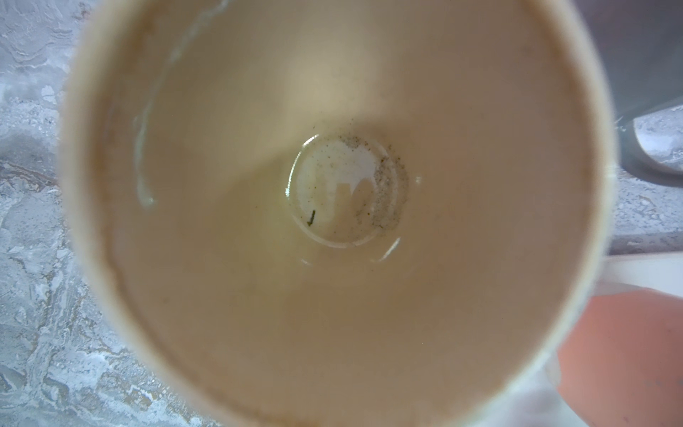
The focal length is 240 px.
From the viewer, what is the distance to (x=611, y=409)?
0.394 feet

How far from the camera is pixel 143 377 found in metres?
0.20

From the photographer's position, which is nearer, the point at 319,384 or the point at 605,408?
the point at 319,384

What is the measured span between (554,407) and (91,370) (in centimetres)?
37.4

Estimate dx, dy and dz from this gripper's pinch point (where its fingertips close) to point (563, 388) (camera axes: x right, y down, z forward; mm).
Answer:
(142, 54, 57)

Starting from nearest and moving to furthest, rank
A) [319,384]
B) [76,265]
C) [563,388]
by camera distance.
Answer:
[319,384] → [563,388] → [76,265]

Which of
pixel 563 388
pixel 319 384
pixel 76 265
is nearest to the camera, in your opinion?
pixel 319 384

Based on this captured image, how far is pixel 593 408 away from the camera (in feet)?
0.43

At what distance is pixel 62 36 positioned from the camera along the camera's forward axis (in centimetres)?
20.4

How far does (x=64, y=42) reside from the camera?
20.4 cm

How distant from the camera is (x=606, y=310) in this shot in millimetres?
137

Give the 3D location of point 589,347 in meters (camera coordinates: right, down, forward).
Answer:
(0.141, 0.073, 0.135)

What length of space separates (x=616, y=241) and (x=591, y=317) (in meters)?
0.08

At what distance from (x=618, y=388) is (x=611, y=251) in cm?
10.2

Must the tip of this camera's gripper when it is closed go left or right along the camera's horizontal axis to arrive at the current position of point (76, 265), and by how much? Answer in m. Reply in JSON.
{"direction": "left", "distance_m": 0.224}

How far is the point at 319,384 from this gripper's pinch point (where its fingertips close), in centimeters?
3.9

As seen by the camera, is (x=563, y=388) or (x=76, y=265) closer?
(x=563, y=388)

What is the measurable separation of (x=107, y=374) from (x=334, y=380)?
0.26m

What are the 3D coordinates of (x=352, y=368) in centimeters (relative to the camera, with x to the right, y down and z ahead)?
(0.4, 3.9, 6.3)

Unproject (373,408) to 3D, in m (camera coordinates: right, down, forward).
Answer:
(0.008, 0.041, 0.053)

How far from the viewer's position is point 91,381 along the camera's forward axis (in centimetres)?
20.6

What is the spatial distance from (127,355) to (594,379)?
1.073 ft

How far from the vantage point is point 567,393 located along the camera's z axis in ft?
0.49

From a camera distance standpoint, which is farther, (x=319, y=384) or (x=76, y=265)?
(x=76, y=265)

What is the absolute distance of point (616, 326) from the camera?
0.13 m

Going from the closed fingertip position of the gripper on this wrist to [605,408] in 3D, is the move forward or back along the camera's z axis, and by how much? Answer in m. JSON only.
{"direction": "forward", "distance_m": 0.029}

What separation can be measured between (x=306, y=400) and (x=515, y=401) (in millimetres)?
213
